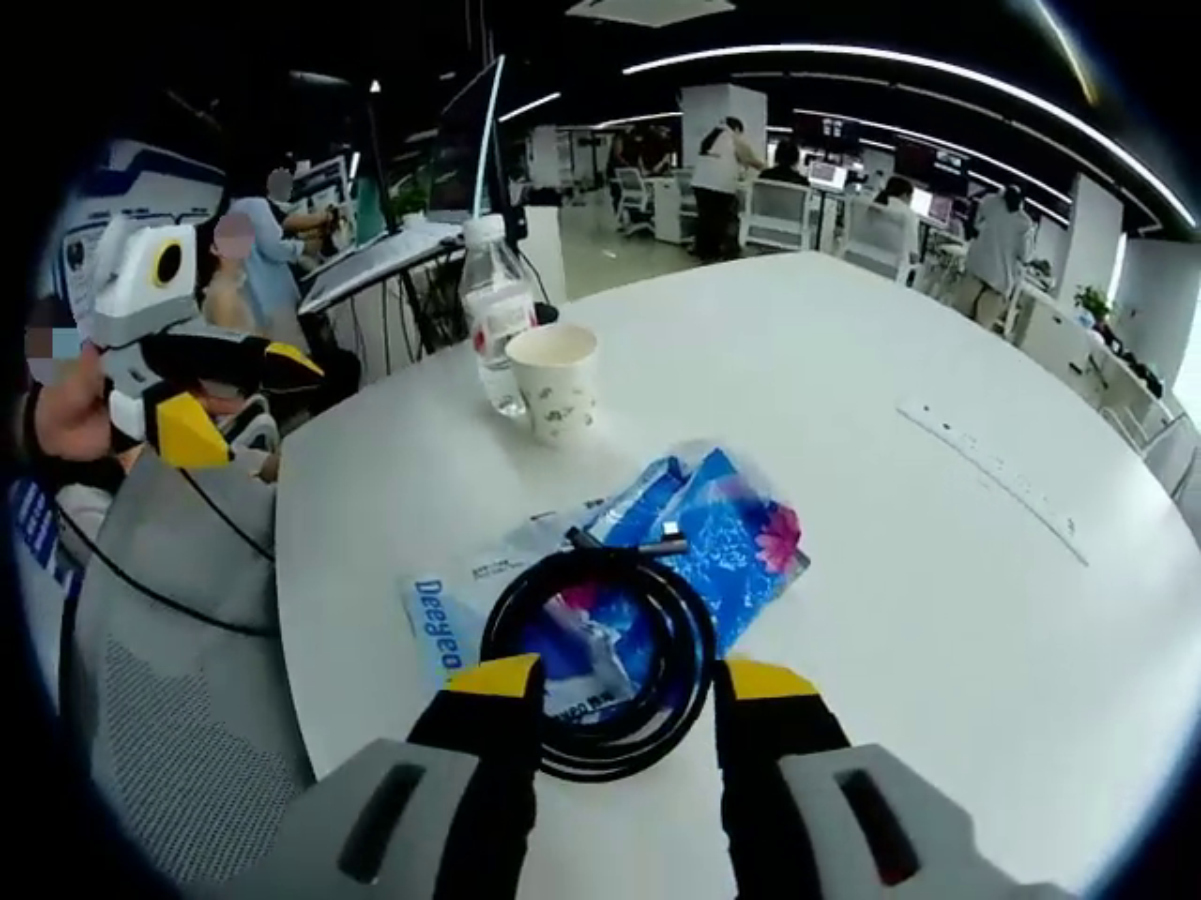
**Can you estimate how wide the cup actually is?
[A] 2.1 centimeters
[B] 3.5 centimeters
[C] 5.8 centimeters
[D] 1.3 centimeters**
C

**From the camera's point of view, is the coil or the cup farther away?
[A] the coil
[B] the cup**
B

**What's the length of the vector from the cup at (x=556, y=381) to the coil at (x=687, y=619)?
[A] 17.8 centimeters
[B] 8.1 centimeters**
A

